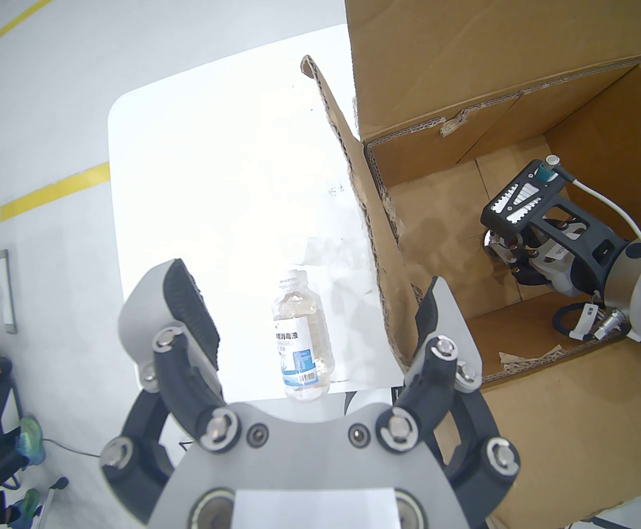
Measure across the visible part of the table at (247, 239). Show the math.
True size ≈ 58.3 cm
Endpoints: (218, 61), (273, 397)
Size in pixels = √((273 − 218)² + (397 − 61)²) = 340 px
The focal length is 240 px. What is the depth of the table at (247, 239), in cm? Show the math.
Depth = focal length × true size / size in pixels = 240 × 58.3 / 340 = 41.2 cm
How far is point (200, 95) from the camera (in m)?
0.405
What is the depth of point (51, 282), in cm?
117.6
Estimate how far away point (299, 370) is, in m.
0.315
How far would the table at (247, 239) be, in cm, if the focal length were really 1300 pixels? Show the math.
Depth = focal length × true size / size in pixels = 1300 × 58.3 / 340 = 222.9 cm
